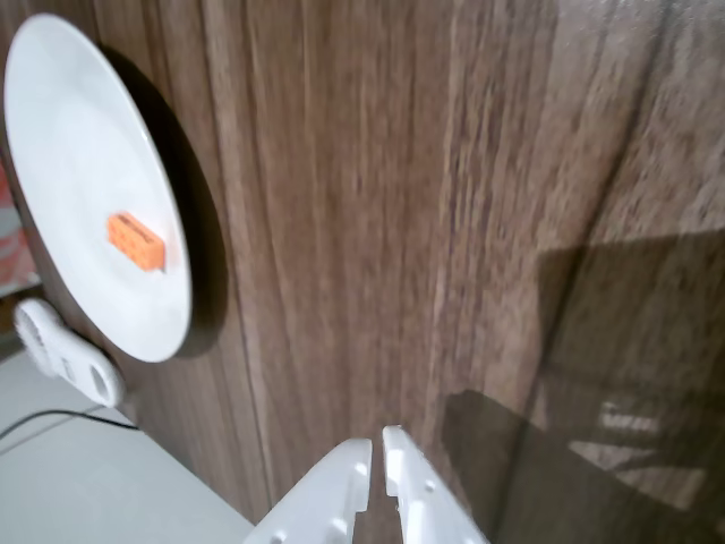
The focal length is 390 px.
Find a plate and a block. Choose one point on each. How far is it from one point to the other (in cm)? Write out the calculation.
Plate: pixel (67, 137), depth ≈ 24.7 cm
Block: pixel (136, 243), depth ≈ 22.1 cm
Difference in the image plane ≈ 9.0 cm
Depth difference = 24.7 - 22.1 = 2.6 cm
Straight-line distance = sqrt(difference in the image plane^2 + depth difference^2) = sqrt(9.0^2 + 2.6^2) = 9.4 cm
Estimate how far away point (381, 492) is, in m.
0.186
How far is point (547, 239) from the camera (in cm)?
10.5
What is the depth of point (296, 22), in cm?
13.1
